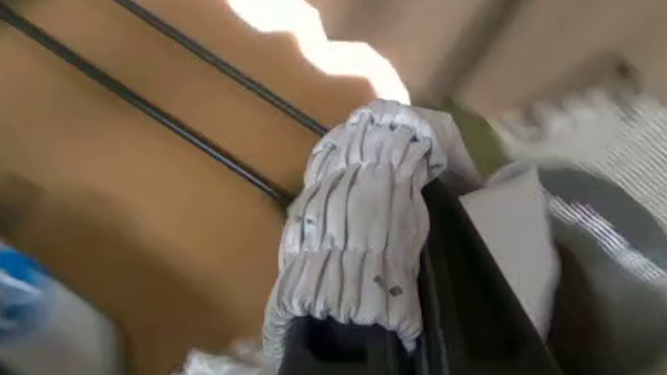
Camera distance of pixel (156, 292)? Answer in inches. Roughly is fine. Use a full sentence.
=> From the viewpoint of this photo, pixel (156, 292) is 32 inches away.
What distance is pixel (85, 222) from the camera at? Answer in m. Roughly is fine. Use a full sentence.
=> The camera sees pixel (85, 222) at a depth of 0.83 meters.
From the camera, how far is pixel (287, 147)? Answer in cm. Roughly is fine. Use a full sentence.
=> From the lens, pixel (287, 147) is about 94 centimeters away.
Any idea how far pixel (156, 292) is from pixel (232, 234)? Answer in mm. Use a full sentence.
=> Between pixel (156, 292) and pixel (232, 234), the distance is 140 millimeters.
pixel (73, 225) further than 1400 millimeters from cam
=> no
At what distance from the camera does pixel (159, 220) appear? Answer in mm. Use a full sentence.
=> The z-distance from the camera to pixel (159, 220) is 850 millimeters.
